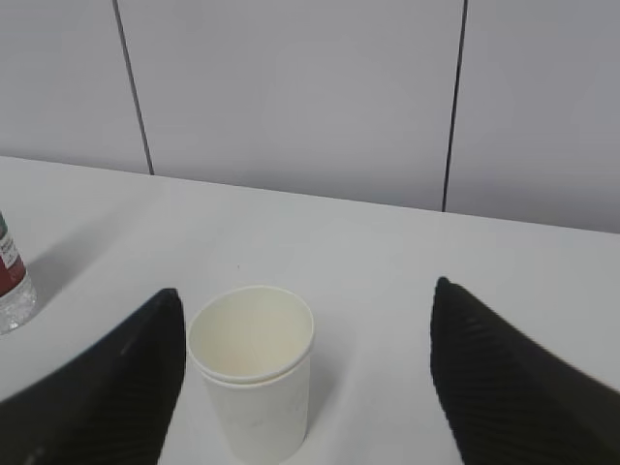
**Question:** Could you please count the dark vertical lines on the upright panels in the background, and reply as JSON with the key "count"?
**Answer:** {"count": 2}

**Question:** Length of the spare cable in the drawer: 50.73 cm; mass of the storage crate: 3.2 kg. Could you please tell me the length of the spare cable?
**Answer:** 50.73 cm

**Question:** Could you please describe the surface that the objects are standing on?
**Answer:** They are standing on a plain, smooth, pale surface.

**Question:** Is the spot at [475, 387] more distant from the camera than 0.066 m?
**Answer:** yep

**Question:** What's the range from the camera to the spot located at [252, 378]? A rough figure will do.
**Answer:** 0.25 m

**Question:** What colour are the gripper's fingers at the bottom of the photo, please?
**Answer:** Black

